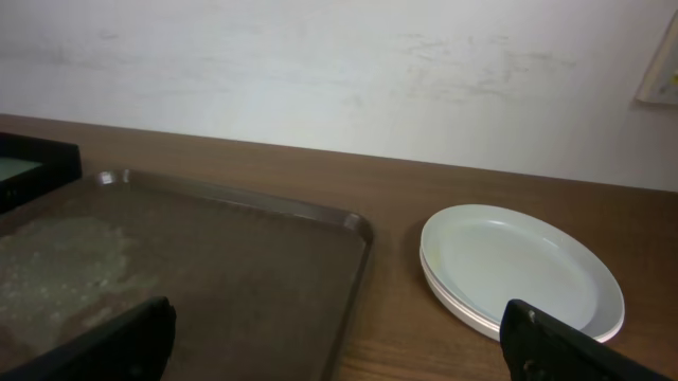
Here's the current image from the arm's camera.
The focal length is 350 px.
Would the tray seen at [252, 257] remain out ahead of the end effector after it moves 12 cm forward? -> yes
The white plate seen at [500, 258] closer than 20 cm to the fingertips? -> no
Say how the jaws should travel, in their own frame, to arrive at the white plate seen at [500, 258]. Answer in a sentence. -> The TCP reaches the white plate seen at [500, 258] after a tool-frame translation of 17.9 cm to the right, 15.5 cm down and 24.0 cm forward.
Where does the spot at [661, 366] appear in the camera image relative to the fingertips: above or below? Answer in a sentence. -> The spot at [661, 366] appears below the fingertips in the camera image.
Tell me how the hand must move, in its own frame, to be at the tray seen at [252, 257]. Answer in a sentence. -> The hand-frame displacement from the fingertips to the tray seen at [252, 257] is 9.0 cm to the left, 14.7 cm down and 23.0 cm forward.
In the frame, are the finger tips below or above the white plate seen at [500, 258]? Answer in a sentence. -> In the frame, the finger tips are below the white plate seen at [500, 258].
